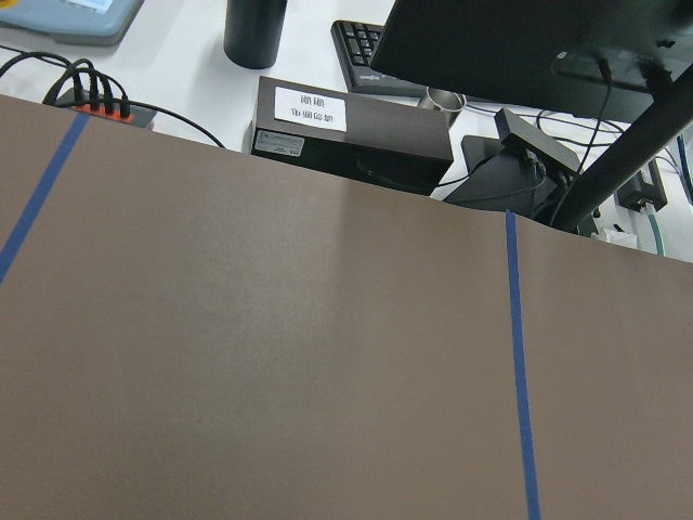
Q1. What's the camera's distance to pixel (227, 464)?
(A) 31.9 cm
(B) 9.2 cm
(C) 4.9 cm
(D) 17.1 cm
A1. A

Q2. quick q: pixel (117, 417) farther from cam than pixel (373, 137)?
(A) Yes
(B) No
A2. B

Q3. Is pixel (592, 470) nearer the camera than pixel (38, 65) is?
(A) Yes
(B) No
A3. A

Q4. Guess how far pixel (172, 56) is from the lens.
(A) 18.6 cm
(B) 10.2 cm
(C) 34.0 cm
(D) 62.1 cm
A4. D

